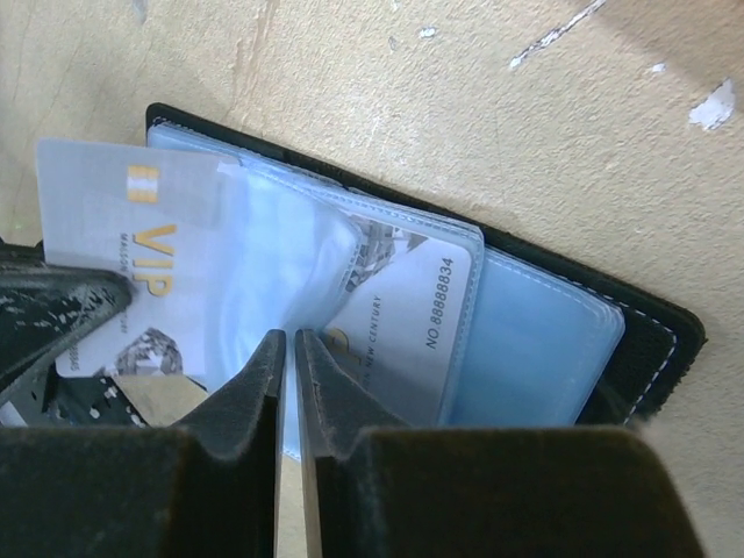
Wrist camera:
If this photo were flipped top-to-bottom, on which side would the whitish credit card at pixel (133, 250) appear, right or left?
left
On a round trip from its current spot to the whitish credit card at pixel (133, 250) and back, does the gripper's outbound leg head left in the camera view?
yes
